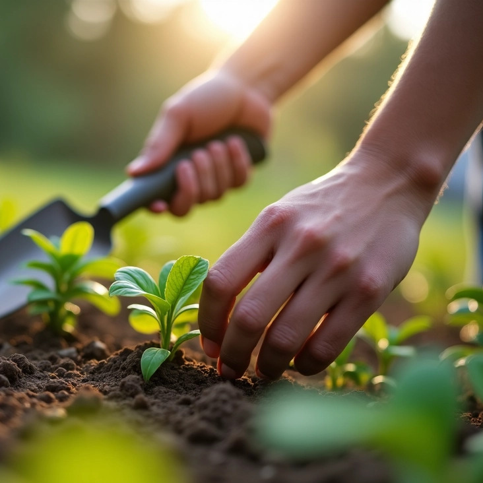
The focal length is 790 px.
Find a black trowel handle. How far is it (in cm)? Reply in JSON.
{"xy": [166, 177], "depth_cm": 66.2}
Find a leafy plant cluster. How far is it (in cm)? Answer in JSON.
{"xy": [163, 305], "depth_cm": 42.6}
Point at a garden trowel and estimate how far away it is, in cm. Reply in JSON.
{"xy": [52, 220], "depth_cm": 62.3}
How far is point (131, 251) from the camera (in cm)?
75.6
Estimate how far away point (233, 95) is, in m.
0.689
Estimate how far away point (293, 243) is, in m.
0.394
